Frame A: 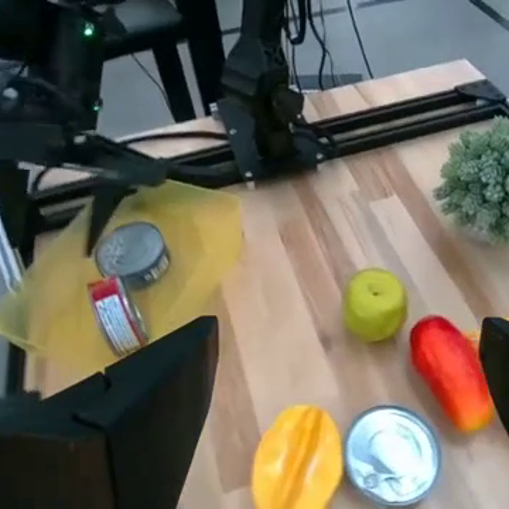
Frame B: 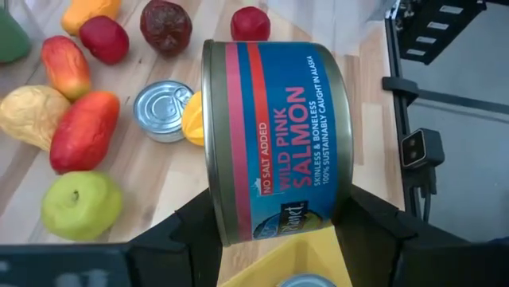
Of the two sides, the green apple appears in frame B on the left.
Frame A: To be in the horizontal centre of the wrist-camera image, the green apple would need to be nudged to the left.
